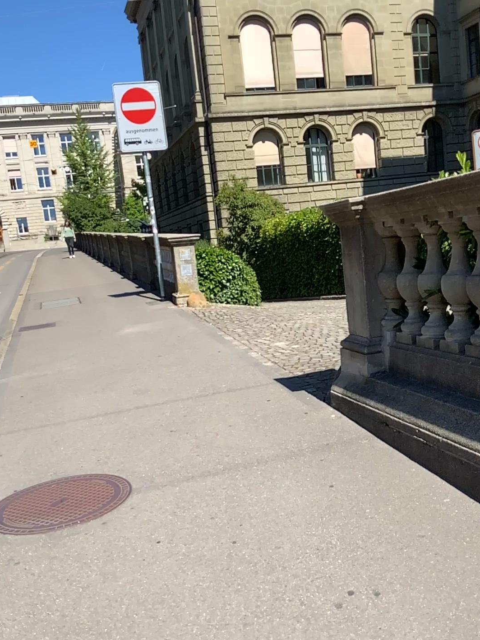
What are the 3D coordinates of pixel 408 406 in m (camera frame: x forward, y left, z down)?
(3.82, -0.90, 0.47)

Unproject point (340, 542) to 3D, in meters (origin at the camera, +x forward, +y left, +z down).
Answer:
(2.91, -0.41, 0.91)

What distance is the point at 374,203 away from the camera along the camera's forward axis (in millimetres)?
4205

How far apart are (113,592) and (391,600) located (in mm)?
1057

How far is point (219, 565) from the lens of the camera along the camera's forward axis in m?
2.85

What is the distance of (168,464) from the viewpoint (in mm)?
4092

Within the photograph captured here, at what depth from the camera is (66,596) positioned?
9.10ft

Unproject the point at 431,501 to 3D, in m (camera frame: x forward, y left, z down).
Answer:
(3.17, -0.86, 0.81)

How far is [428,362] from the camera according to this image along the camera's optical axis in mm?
3902

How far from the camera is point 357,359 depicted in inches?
183

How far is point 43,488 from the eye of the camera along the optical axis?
388 cm

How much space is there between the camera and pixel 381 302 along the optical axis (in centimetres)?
445

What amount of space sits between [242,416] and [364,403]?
89 centimetres

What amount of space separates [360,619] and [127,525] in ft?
4.53

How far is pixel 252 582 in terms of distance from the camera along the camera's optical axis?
2.69 m
